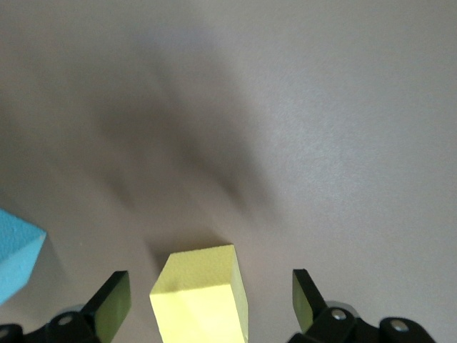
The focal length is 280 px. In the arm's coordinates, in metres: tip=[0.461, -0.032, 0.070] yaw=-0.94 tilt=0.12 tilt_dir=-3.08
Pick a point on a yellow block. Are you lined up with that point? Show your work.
Yellow block: at (201, 293)
Spot straight below the gripper: (222, 222)
Offset right in the picture ≈ -0.010 m
Offset up in the picture ≈ -0.026 m
Picture right, in the arm's axes = (cos(yaw), sin(yaw)) = (cos(-0.94), sin(-0.94)) = (0.590, -0.808)
Picture up, in the arm's axes = (-sin(yaw), cos(yaw)) = (0.808, 0.590)
Move = offset right * picture right + offset up * picture up = -0.010 * (0.590, -0.808) + (-0.026) * (0.808, 0.590) = (-0.027, -0.007) m
Goal = tip + move = (0.461, -0.032) + (-0.027, -0.007) = (0.434, -0.039) m
Distance to move = sqrt((-0.027)^2 + (-0.007)^2) = 0.028 m
Lined up (within 0.02 m)? 0.028 >= 0.02, so no
